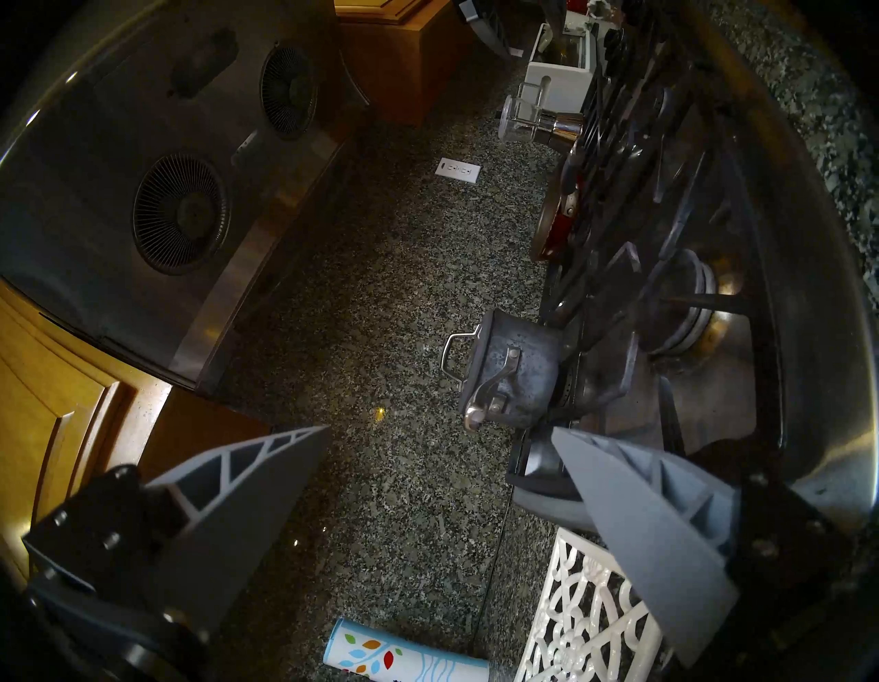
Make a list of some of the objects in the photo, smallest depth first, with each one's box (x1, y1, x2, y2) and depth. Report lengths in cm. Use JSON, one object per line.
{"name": "white lattice trivet", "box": [514, 528, 662, 682], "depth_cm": 20.4}
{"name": "gray metal pot", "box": [440, 309, 561, 431], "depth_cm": 38.5}
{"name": "wooden cabinet", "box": [336, 0, 473, 125], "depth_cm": 80.1}
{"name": "white wall outlet", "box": [435, 157, 481, 183], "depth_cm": 88.0}

